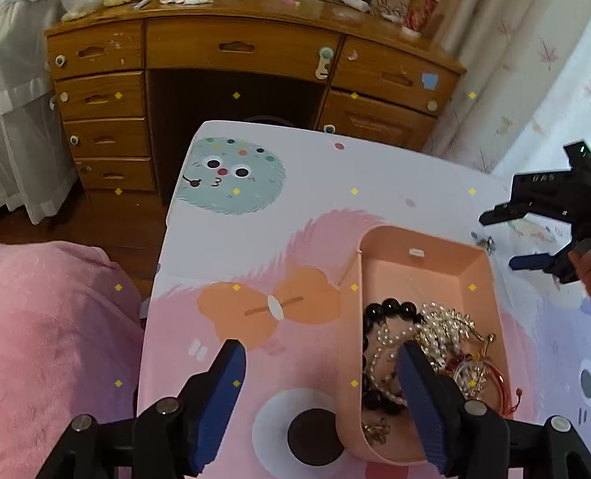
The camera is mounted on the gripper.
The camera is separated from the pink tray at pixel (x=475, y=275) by 9.9 inches.
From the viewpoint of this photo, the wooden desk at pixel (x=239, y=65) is 27.2 inches away.
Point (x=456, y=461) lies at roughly 2.1 inches from the camera.
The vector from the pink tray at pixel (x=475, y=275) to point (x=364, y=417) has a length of 6.6 inches.
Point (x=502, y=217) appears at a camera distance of 10.1 inches.
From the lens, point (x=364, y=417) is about 7.1 inches away.
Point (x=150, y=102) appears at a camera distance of 30.3 inches.
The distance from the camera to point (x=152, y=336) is 7.8 inches.
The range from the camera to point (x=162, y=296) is 8.6 inches.
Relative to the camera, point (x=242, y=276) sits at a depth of 9.5 inches.
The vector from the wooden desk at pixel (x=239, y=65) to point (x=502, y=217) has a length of 27.5 inches.
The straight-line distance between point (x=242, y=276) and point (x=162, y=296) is 2.6 inches.
